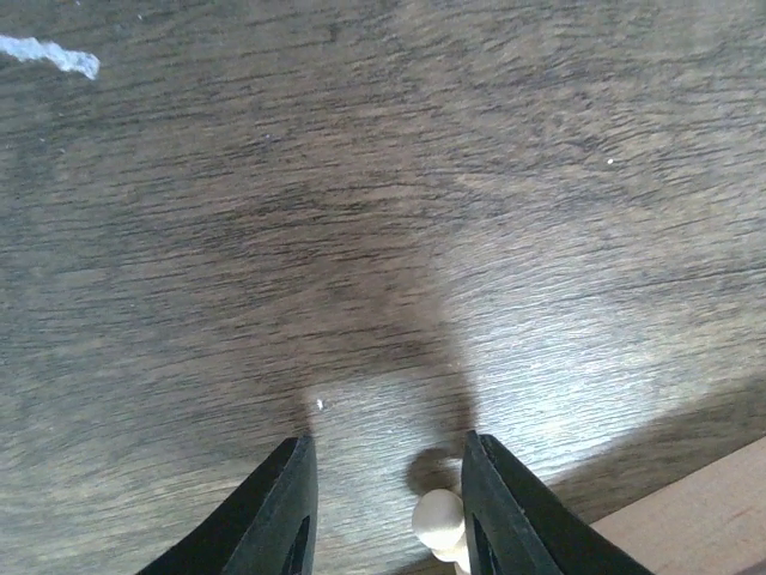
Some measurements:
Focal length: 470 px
Input: how wide the small cream pawn at [437, 515] is?
Output: 11 mm
Input: Where along the depth axis is the small cream pawn at [437, 515], counting from the camera?
Output: 95 mm
